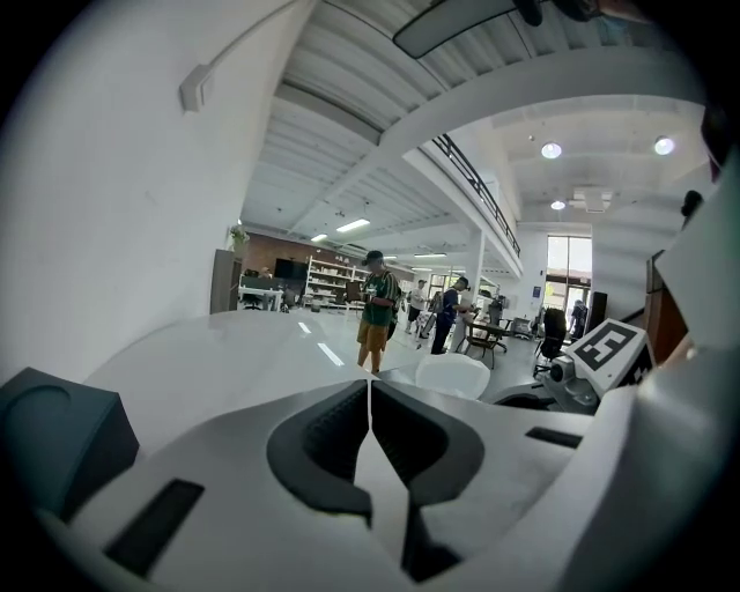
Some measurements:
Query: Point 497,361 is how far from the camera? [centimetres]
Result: I'd estimate 270.4 cm.
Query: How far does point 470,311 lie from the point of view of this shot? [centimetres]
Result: I'd say 285.5 cm.
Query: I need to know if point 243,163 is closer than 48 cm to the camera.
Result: no
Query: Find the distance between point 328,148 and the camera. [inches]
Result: Looks like 72.0 in.
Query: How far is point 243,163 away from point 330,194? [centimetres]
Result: The distance is about 193.0 cm.
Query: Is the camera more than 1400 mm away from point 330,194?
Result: yes
